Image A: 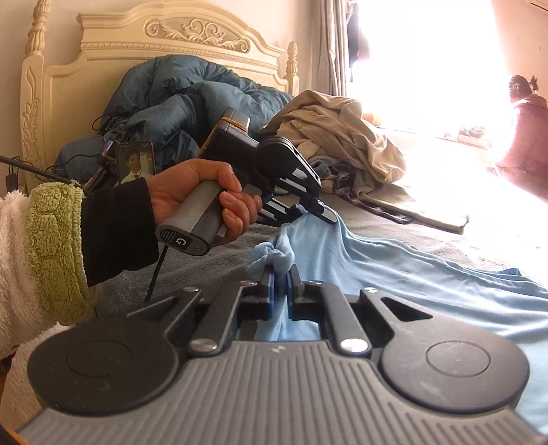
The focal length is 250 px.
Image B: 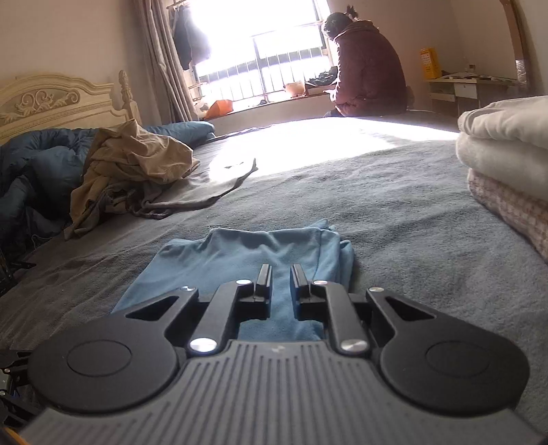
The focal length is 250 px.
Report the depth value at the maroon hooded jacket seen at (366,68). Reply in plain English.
About 111.6 cm from the camera.
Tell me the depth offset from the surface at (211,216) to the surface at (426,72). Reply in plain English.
By about 125.5 cm.
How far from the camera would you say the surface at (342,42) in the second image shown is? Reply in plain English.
109.5 cm or so.
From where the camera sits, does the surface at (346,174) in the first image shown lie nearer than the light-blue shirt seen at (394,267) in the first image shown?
no
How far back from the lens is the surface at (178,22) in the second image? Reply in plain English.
About 209.0 cm from the camera.
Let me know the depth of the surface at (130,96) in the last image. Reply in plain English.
That's 174.6 cm.
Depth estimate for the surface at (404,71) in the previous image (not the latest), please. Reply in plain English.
Maybe 243.6 cm.
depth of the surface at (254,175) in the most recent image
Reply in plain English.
Roughly 61.4 cm.
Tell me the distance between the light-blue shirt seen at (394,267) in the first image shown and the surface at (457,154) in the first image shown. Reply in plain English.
They're about 216.0 cm apart.
